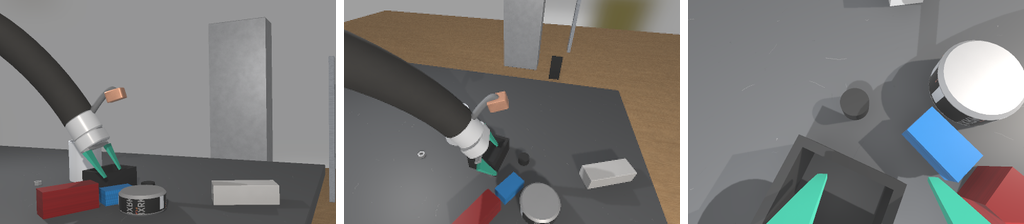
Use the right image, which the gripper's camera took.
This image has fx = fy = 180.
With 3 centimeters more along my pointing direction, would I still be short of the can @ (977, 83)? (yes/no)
yes
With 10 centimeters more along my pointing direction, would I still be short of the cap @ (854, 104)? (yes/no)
no
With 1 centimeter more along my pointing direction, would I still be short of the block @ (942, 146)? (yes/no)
yes
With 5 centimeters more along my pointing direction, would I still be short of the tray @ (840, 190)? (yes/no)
no
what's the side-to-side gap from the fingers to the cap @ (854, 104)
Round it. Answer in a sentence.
To line the gripper up with the cap @ (854, 104), it needs to move 2 centimeters to the left.
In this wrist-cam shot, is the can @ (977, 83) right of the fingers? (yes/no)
yes
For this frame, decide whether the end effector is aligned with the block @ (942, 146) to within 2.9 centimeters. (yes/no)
no
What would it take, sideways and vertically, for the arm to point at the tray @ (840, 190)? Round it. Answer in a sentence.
Relative to where the gripper currently aims, the tray @ (840, 190) lies 3 centimeters to the left and 3 centimeters down.
